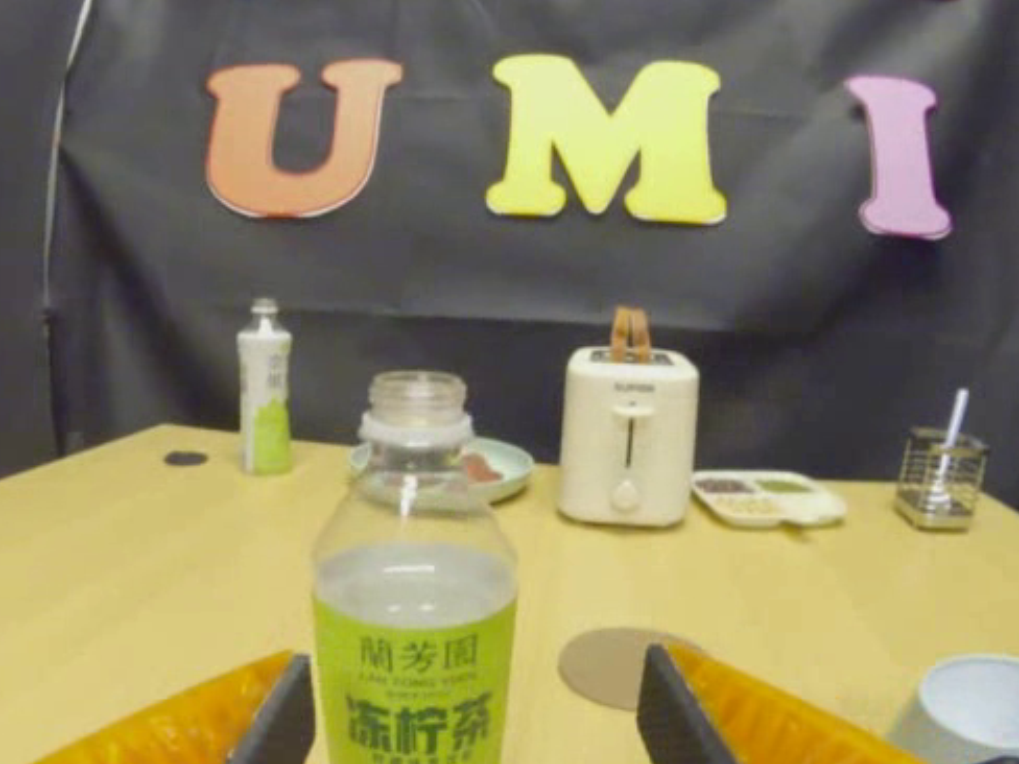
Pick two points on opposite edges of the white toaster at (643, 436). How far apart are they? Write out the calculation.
True size ≈ 11.9 cm
Opposite edges: (561, 430), (695, 440)
Apparent size = √((695 - 561)² + (440 - 430)²) = 134 px
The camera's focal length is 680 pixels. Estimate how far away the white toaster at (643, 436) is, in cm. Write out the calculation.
Distance from the camera = focal length · true size / apparent size = 680 · 11.9 / 134 = 60.4 cm
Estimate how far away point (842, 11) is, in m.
0.778
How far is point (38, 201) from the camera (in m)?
0.818
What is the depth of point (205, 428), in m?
0.895
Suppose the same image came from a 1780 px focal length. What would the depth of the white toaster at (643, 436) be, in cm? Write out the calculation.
Distance from the camera = focal length · true size / apparent size = 1780 · 11.9 / 134 = 158.1 cm
